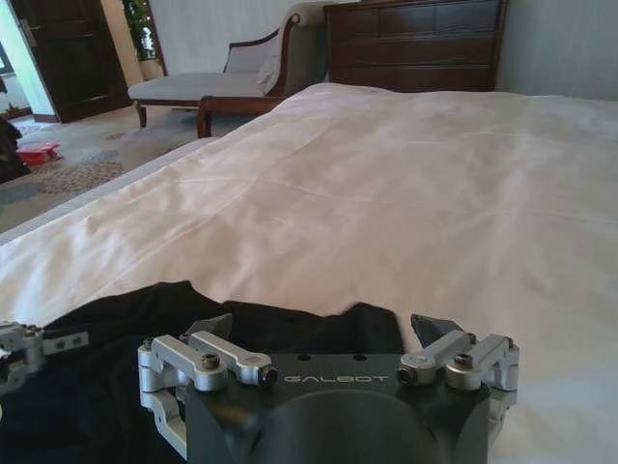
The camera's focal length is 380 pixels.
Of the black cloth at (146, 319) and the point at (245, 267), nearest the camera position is the black cloth at (146, 319).
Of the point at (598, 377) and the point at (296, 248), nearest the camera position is the point at (598, 377).
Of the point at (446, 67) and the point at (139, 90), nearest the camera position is the point at (446, 67).
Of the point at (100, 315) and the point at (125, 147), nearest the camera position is the point at (100, 315).
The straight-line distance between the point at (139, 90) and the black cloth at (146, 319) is 3650 mm.
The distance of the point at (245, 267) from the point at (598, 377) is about 349 mm.
